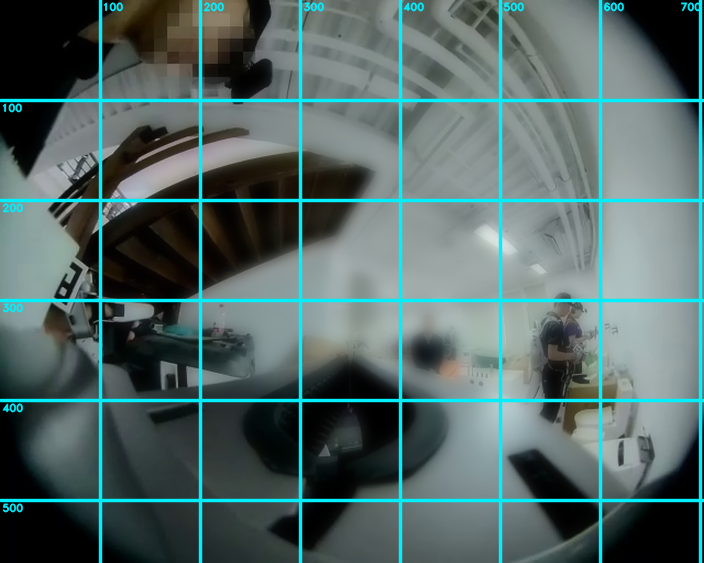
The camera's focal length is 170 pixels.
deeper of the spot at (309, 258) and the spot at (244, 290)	The spot at (309, 258).
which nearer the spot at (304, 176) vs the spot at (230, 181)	The spot at (230, 181).
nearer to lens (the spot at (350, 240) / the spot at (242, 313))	The spot at (242, 313).
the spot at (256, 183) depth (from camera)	2.6 ft.
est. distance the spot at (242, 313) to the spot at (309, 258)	3.4 ft.
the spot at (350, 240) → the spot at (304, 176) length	3.8 ft.
